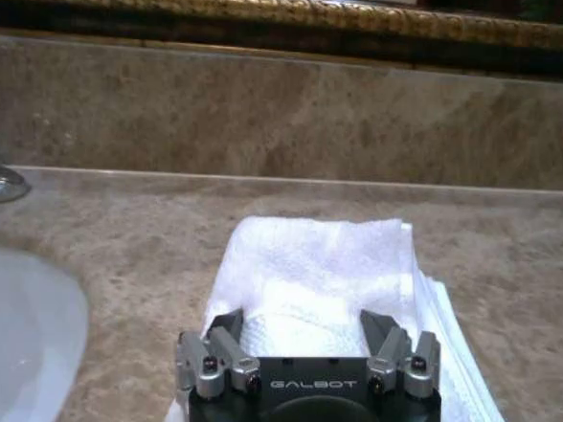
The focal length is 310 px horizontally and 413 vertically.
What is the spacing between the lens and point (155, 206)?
36.5 centimetres

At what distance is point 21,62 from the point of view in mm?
377

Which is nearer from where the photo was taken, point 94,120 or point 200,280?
point 200,280

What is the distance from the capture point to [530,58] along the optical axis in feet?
1.31

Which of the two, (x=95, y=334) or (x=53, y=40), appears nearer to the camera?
(x=95, y=334)

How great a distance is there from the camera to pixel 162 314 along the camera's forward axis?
0.24 meters

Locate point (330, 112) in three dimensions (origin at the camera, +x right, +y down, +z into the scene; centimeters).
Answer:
(6.6, -9.8, 41.5)

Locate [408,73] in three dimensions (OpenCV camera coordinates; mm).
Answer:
(166, -135, 403)

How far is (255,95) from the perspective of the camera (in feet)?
1.32

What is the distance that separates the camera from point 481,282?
0.962 ft

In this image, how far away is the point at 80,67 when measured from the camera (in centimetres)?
38.2

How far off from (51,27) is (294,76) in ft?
0.94

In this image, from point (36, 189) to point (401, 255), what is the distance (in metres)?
0.41

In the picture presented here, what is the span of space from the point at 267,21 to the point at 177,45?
0.366 feet

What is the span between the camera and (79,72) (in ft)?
1.26

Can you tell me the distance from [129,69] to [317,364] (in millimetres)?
373

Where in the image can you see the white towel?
(312, 263)

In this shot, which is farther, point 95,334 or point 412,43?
point 412,43
